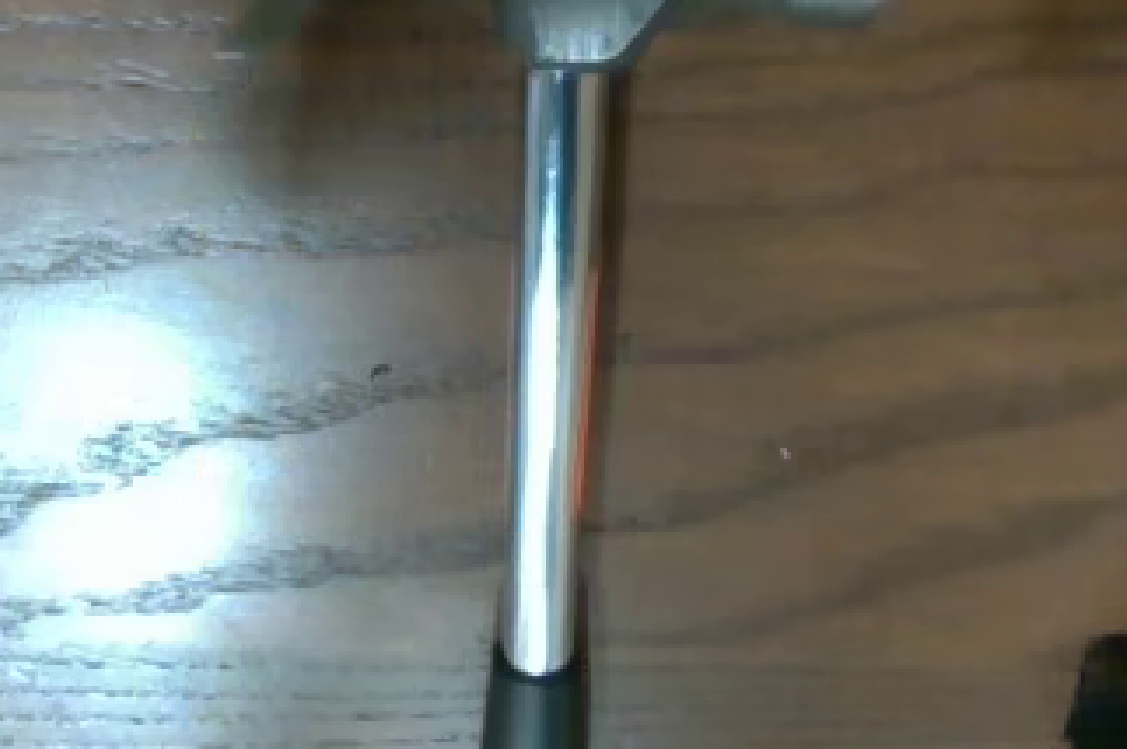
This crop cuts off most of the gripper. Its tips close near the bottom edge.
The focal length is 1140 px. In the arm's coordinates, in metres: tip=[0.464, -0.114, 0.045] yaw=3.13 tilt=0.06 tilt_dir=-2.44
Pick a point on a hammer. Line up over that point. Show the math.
Hammer: pixel (554, 292)
Spot straight below the gripper: (495, 424)
Error right in the picture: about 0.007 m
Error up in the picture: about 0.020 m
Picture right, in the arm's axes = (cos(yaw), sin(yaw)) = (cos(3.13), sin(3.13)) = (-1.000, 0.012)
Picture up, in the arm's axes = (-sin(yaw), cos(yaw)) = (-0.012, -1.000)
Move = error right * picture right + error up * picture up = 0.007 * (-1.000, 0.012) + 0.020 * (-0.012, -1.000) = (-0.007, -0.020) m
Goal = tip + move = (0.464, -0.114) + (-0.007, -0.020) = (0.457, -0.134) m
Distance to move = sqrt((-0.007)^2 + (-0.020)^2) = 0.021 m
Lined up before moving (within 0.02 m)? 0.021 >= 0.02, so no
